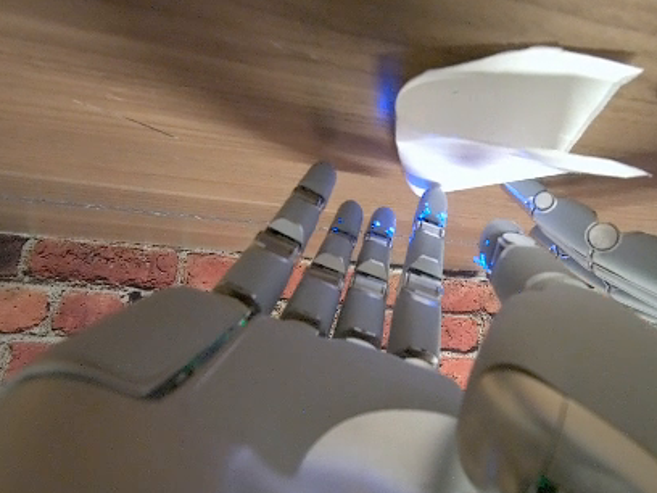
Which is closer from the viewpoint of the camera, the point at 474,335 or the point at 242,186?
the point at 242,186

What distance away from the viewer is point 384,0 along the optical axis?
0.293 feet

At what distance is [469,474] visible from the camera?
0.049 m

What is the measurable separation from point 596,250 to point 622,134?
0.052 metres

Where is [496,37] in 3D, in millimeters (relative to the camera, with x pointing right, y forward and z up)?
(47, 93, 53)

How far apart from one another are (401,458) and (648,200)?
0.810 feet

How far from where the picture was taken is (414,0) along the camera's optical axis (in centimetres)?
8.7

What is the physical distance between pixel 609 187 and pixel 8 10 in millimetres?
260

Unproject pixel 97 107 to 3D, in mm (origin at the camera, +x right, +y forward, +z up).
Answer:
(-93, 168, 53)

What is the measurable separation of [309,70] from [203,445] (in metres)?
0.105

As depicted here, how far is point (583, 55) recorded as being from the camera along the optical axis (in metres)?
0.094

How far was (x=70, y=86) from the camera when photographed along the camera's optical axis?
0.155 meters

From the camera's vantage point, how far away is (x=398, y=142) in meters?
0.143

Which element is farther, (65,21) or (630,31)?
(65,21)

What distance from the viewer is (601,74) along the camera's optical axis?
99 millimetres

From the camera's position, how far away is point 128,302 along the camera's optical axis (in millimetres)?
598

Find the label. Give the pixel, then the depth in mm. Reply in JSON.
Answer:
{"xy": [508, 120], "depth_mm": 118}

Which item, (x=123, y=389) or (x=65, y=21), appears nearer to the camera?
(x=123, y=389)
